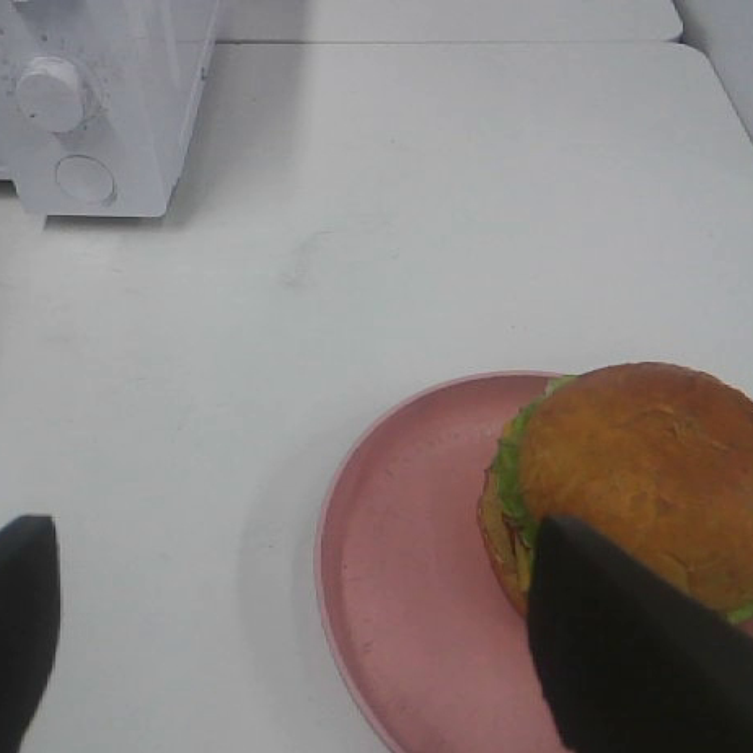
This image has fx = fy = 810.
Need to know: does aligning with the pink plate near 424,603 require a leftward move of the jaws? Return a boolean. False
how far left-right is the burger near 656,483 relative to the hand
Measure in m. 0.133 metres right.
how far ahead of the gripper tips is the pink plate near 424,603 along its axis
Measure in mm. Approx. 202 millimetres.
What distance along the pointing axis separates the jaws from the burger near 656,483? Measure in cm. Approx. 15.5 centimetres.
